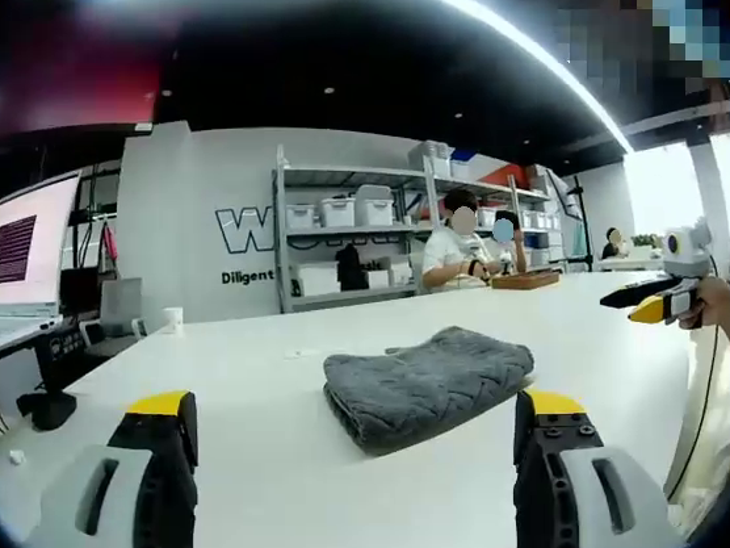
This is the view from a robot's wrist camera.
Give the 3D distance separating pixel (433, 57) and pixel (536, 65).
1.18 metres
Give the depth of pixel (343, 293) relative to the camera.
2.44 metres
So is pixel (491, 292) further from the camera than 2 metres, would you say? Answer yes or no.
No
